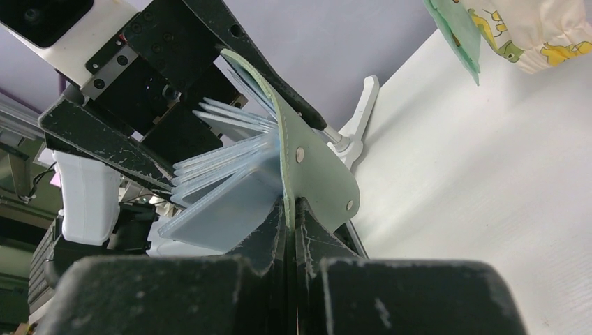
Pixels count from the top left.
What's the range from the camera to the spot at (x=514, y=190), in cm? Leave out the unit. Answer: 36.8
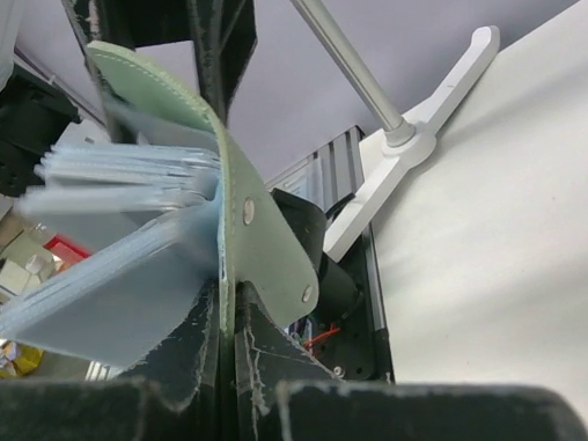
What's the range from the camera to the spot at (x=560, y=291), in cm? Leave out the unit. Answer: 41.1
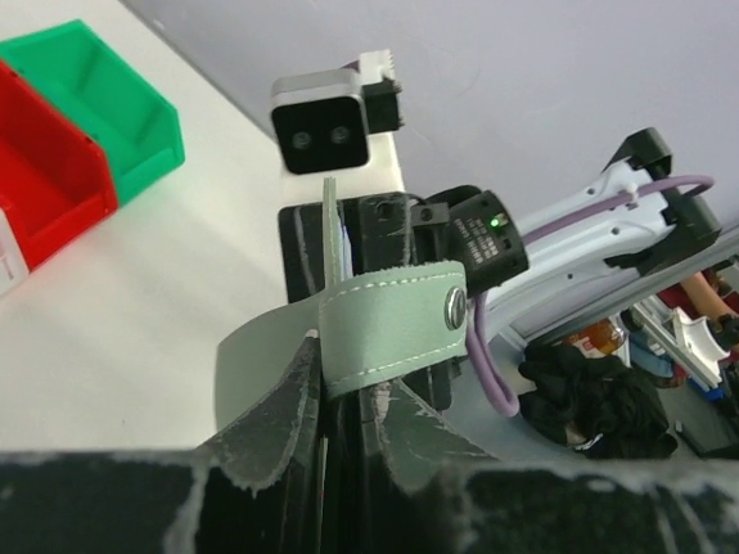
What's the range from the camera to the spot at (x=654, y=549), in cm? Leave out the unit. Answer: 3.1
